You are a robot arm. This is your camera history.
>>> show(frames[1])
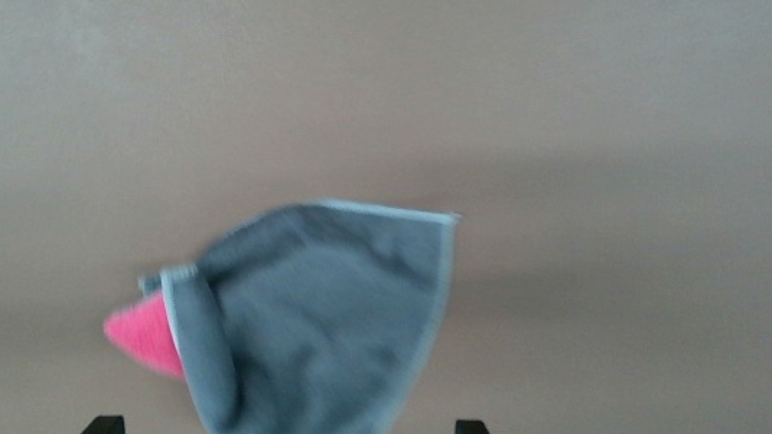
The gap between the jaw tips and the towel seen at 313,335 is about 21.7 cm.
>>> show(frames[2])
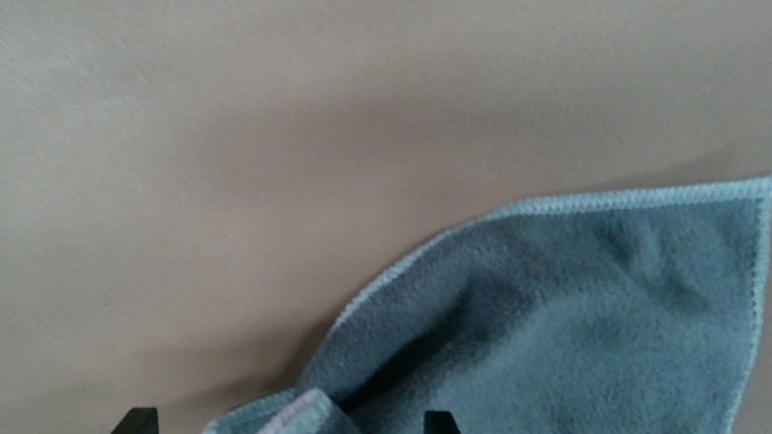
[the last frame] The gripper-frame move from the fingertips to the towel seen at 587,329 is 9.9 cm to the right, 2.2 cm up and 2.9 cm forward.
